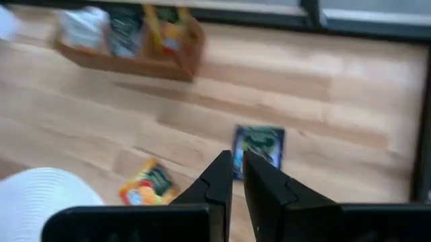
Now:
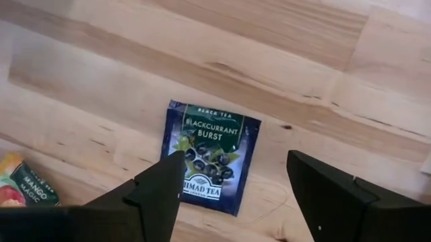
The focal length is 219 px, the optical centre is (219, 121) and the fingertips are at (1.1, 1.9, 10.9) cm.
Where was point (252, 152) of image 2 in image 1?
[282, 147]
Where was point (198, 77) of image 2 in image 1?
[250, 112]
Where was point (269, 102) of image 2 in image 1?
[289, 120]
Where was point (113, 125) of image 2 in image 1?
[205, 140]
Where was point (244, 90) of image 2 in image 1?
[274, 116]
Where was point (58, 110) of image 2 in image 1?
[178, 135]
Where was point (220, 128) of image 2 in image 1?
[263, 135]
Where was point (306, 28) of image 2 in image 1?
[302, 85]
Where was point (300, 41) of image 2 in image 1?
[300, 91]
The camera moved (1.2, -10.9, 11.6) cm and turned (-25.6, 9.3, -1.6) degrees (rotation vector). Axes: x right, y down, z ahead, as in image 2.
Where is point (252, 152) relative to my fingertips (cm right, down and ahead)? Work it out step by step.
Match in image 1: (282, 147)
Lens distortion: small
Without the rotation = (282, 147) rotated by (25.6, -9.3, 1.6) degrees = (247, 48)
Shift in y = 48 - 152 = -104 px
Pixels from centre = 48 - 121 = -73 px
Depth = (focal length × move down - pixels from centre × move ahead) / shift = (219 × (-10.9) - (-73) × 11.6) / (-104) = (-2387.1 - (-846.8)) / (-104) = -1540.3 / (-104) = 14.8 cm
Right of the camera = (x - centre x) × depth / focal length = (252 - 219) × 14.8 / 219 = 2.2 cm
Down from the camera = (y - centre y) × depth / focal length = (152 - 121) × 14.8 / 219 = 2.1 cm
Offset = (right, down, depth) - fingertips = (2.2, 2.1, 14.8) - (1.1, 1.9, 10.9) = (1.1, 0.2, 3.9) cm
Between the fingers? no
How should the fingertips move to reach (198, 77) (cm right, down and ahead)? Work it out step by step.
Match in image 1: (250, 112)
Lens distortion: small
Without the rotation = (250, 112) rotated by (25.6, -9.3, 1.6) degrees = (217, 6)
Shift in y = 6 - 77 = -71 px
Pixels from centre = 6 - 121 = -115 px
Depth = (focal length × move down - pixels from centre × move ahead) / shift = (219 × (-10.9) - (-115) × 11.6) / (-71) = (-2387.1 - (-1334)) / (-71) = -1053.1 / (-71) = 14.8 cm
Right of the camera = (x - centre x) × depth / focal length = (198 - 219) × 14.8 / 219 = -1.4 cm
Down from the camera = (y - centre y) × depth / focal length = (77 - 121) × 14.8 / 219 = -3.0 cm
Offset = (right, down, depth) - fingertips = (-1.4, -3.0, 14.8) - (1.1, 1.9, 10.9) = (-2.5, -4.9, 3.9) cm
Between the fingers? no
